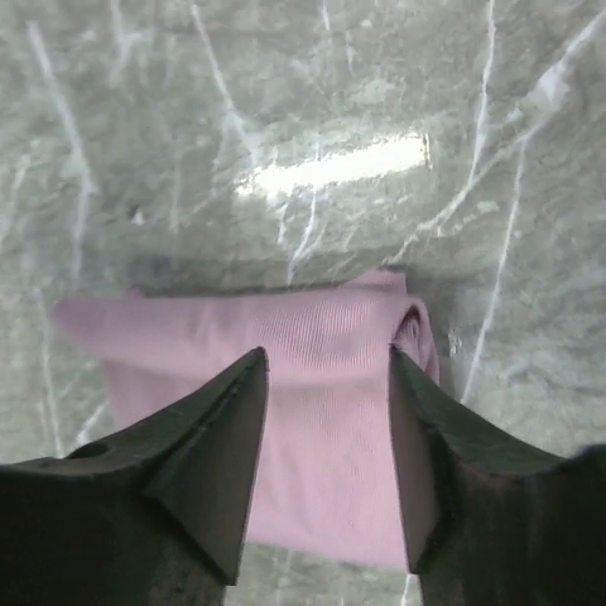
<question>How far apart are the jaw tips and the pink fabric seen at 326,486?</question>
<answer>About 0.163m</answer>
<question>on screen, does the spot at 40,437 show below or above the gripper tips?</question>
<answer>Below</answer>
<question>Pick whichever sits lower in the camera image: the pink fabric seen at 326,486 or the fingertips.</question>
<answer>The pink fabric seen at 326,486</answer>
